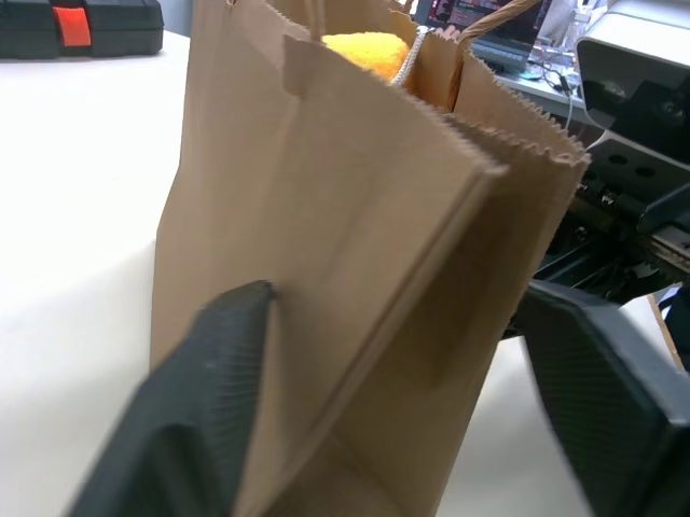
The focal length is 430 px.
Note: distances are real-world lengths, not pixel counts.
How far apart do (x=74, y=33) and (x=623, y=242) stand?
2.204 feet

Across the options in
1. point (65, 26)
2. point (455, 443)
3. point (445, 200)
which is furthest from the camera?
point (65, 26)

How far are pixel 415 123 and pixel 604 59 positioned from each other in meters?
0.099

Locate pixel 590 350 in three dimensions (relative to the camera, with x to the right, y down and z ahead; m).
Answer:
(0.041, 0.015, 0.070)

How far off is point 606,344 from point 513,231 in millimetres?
23

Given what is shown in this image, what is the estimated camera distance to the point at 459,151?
62 millimetres

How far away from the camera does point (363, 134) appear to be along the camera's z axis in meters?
0.081

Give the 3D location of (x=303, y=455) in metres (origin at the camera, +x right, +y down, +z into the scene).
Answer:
(-0.008, 0.040, 0.087)

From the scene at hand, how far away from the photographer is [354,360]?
0.076 metres

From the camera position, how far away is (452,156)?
0.206 ft

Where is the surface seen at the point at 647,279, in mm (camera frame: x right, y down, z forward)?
(107, 7, 147)

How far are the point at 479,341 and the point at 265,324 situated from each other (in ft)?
0.147

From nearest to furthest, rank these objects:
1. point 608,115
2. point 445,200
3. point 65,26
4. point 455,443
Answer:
point 445,200, point 455,443, point 608,115, point 65,26

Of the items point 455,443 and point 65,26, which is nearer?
point 455,443

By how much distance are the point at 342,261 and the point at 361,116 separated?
0.093 feet

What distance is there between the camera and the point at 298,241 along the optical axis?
0.314 feet

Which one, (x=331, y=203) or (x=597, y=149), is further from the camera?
(x=597, y=149)

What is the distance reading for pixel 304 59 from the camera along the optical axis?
10.5 cm

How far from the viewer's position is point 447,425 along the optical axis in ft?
0.322

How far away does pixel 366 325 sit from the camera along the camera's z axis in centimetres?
7.3

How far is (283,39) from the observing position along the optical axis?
0.109m

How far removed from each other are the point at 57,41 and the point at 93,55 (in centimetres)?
4.3

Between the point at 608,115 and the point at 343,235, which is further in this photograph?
the point at 608,115
